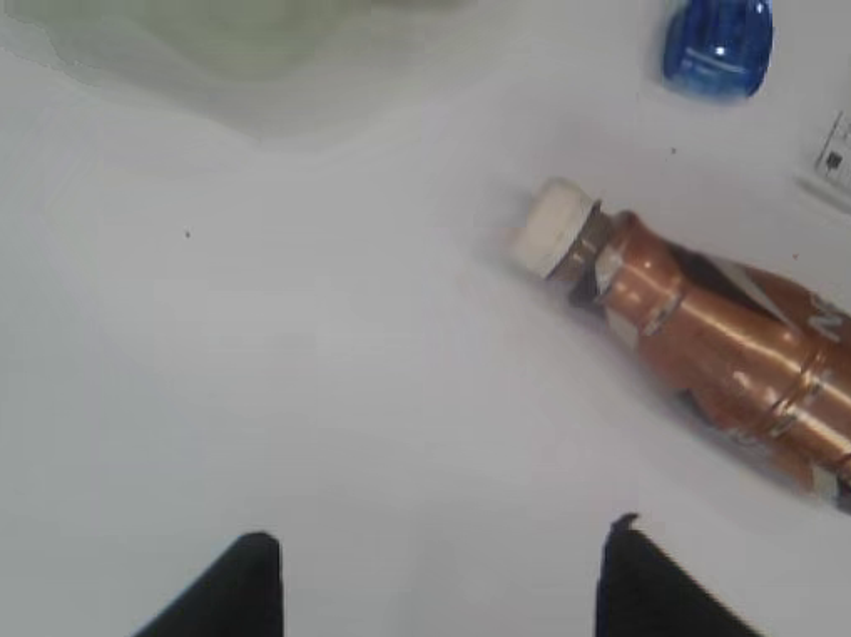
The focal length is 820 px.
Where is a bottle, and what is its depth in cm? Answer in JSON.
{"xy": [771, 366], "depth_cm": 26.5}
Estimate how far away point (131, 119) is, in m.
0.296
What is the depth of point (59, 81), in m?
0.294
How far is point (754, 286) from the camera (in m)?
0.271
